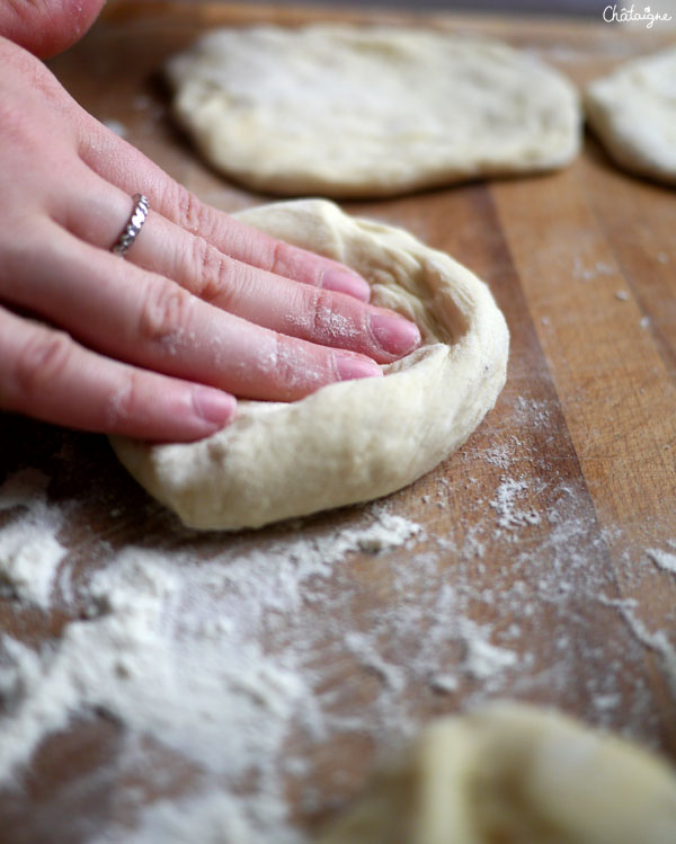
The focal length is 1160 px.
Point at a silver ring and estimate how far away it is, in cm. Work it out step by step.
Location: (132, 224)
Opposite edges: (118, 254), (145, 196)
Size in the image = sqrt((145 - 118)**2 + (254 - 196)**2) = 64 px
Actual size ~ 1.7 cm
Distance = focal length * actual size / size in the image = 1160 * 1.7 / 64 = 30.8 cm
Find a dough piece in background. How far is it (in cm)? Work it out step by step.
Location: (370, 109)
Opposite edges: (174, 103), (579, 116)
Size in the image = sqrt((579 - 174)**2 + (116 - 103)**2) = 405 px
Actual size ~ 16.1 cm
Distance = focal length * actual size / size in the image = 1160 * 16.1 / 405 = 46.1 cm
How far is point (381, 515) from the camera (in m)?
0.313
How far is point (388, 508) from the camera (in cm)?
31.5
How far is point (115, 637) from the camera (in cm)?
28.1
